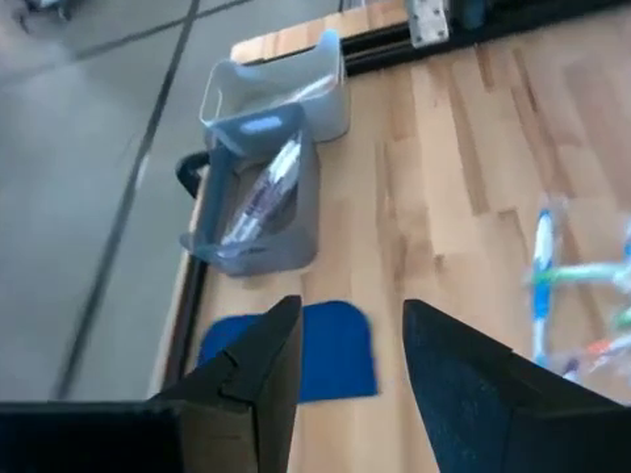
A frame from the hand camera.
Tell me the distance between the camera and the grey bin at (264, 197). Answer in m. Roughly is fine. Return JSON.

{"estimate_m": 0.52}

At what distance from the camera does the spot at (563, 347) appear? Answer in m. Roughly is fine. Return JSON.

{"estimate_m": 0.36}

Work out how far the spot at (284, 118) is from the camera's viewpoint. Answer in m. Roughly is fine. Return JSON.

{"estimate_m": 0.54}

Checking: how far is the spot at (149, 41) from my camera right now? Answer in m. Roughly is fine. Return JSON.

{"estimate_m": 3.00}

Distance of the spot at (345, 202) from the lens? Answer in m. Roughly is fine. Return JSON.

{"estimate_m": 0.52}

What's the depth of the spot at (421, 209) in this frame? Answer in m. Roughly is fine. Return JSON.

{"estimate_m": 0.48}

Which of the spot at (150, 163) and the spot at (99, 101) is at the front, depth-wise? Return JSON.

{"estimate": "spot at (150, 163)"}

